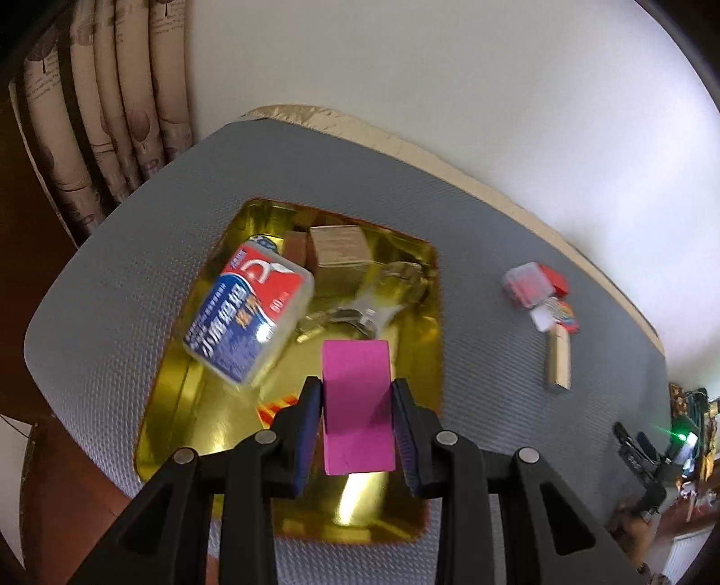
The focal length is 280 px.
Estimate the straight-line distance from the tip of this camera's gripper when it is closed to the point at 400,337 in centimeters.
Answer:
11.0

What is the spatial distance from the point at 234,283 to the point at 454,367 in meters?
0.19

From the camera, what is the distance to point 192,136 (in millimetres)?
534

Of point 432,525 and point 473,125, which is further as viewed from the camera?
point 473,125

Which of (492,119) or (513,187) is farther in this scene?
(513,187)

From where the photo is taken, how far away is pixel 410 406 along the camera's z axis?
0.308ft

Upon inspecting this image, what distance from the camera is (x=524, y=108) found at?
275 mm

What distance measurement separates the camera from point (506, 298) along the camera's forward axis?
0.29 m

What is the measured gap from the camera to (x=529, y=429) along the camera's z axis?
0.22 meters

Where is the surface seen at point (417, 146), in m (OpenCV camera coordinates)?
(0.110, -0.284, 0.409)

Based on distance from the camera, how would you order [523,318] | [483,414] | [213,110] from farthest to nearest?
[213,110] > [523,318] > [483,414]

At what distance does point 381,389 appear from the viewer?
11.2 centimetres

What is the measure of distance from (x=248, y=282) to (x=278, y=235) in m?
0.09

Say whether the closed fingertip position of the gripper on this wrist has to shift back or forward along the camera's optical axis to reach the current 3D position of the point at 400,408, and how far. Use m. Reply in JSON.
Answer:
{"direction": "back", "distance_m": 0.036}

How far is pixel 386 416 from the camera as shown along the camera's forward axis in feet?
0.36

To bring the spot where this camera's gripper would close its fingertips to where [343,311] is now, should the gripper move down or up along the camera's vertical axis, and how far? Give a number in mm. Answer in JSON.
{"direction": "up", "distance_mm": 34}

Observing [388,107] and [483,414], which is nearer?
[483,414]

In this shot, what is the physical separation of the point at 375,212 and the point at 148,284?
257 millimetres

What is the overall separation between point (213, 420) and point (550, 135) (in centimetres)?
56.1

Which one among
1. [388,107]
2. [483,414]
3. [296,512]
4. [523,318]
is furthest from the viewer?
[388,107]

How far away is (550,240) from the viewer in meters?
0.39

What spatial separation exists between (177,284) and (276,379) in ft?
0.42

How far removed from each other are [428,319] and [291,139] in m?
0.34

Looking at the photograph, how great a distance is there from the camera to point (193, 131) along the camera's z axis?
519 mm

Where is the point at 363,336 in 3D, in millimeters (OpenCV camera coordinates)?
(8, 22, 226)

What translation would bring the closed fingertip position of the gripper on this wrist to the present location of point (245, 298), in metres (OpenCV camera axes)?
(-0.068, -0.042, 0.033)

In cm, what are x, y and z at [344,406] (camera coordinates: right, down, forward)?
(-0.4, 4.0, 10.9)
